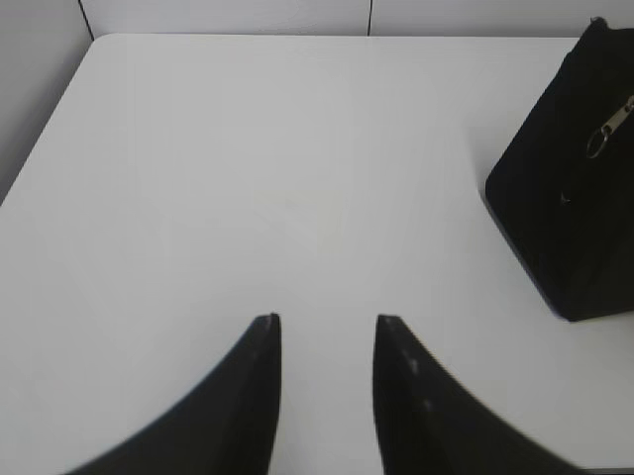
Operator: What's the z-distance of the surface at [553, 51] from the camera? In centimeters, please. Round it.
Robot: Its depth is about 69 cm.
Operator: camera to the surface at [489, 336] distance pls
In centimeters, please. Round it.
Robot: I'd say 38 cm.
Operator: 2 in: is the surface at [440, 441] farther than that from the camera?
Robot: yes
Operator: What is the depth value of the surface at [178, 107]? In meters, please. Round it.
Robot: About 0.56 m.
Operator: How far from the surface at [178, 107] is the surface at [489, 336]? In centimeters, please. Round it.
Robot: Straight line: 41 cm.
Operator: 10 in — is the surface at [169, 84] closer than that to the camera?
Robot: no
